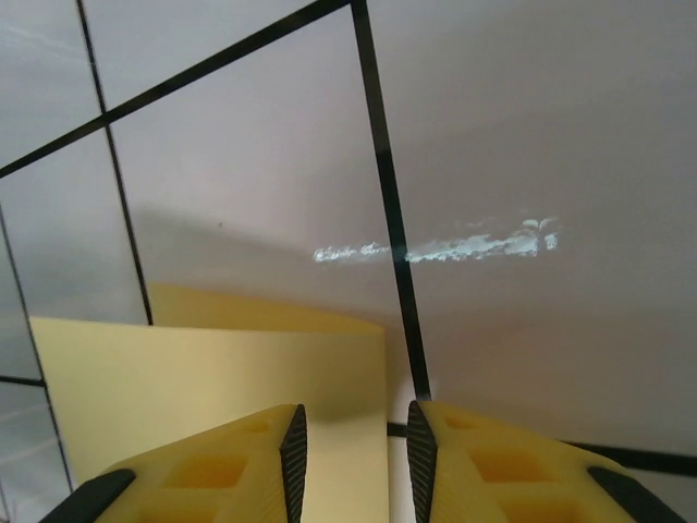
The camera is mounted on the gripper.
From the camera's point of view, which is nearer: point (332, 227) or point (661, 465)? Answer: Point (661, 465) is in front.
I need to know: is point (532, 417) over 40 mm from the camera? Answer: Yes
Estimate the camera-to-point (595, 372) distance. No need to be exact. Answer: Point (595, 372) sits about 80 mm away.
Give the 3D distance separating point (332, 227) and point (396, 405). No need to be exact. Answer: That's roughly 46 mm.
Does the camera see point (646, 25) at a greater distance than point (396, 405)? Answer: No
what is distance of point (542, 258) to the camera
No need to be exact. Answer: Roughly 81 mm from the viewpoint.
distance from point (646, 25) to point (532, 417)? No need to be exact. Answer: Looks like 72 mm.
